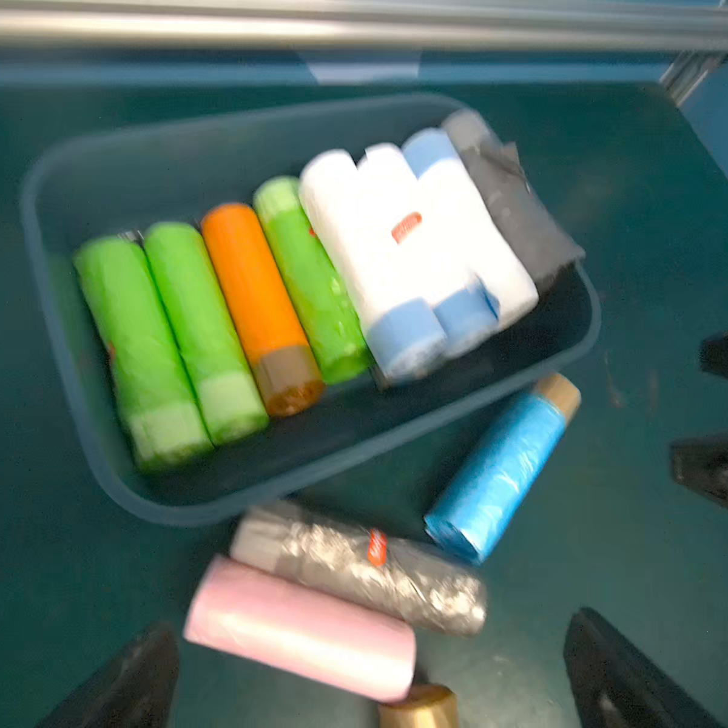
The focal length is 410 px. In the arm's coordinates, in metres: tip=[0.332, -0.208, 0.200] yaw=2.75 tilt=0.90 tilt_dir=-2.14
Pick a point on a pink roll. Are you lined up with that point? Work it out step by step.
Pink roll: pixel (302, 630)
Where the gripper would land, going straight down: (307, 600)
Gap right in the image ≈ -0.002 m
Gap up in the image ≈ -0.014 m
Image right, in the arm's axes = (cos(yaw), sin(yaw)) = (cos(2.75), sin(2.75)) = (-0.924, 0.382)
Image up, in the arm's axes = (-sin(yaw), cos(yaw)) = (-0.382, -0.924)
Move = gap right * image right + gap up * image up = -0.002 * (-0.924, 0.382) + (-0.014) * (-0.382, -0.924) = (0.007, 0.012) m
Target = tip + move = (0.332, -0.208) + (0.007, 0.012) = (0.339, -0.196) m
Distance to move = sqrt(0.007^2 + 0.012^2) = 0.014 m
Lined up (within 0.02 m)? 0.014 < 0.02, so yes
